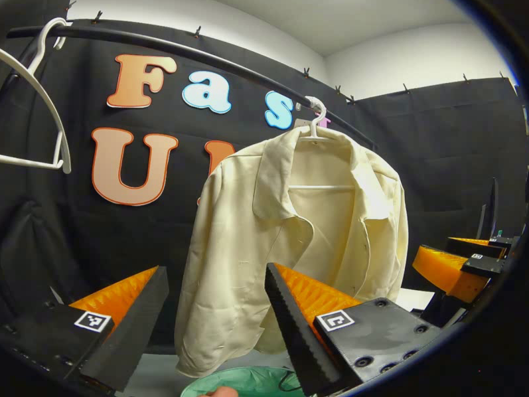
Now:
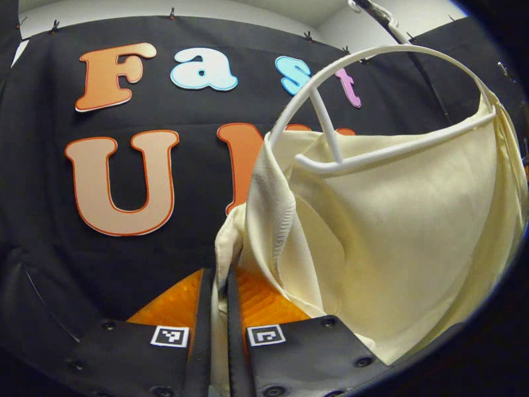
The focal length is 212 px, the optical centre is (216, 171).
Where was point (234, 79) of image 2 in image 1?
[228, 105]
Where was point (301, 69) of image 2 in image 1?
[286, 104]
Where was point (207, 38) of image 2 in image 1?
[219, 62]
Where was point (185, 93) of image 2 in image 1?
[190, 109]
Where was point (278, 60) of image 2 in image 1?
[268, 94]
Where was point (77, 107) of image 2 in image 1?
[109, 102]
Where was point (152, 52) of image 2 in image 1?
[173, 67]
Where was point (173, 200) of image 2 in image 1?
[164, 186]
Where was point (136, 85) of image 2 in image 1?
[155, 95]
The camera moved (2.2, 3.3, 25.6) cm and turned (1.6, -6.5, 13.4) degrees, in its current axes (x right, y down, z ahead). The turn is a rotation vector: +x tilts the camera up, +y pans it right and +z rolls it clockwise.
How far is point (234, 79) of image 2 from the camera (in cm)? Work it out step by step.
Match in image 1: (228, 105)
Lens distortion: too large to triangulate
Depth by eye ~ 70.0 cm
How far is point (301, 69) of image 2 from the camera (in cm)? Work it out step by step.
Match in image 1: (286, 104)
Lens distortion: too large to triangulate
Depth by eye ~ 81.1 cm
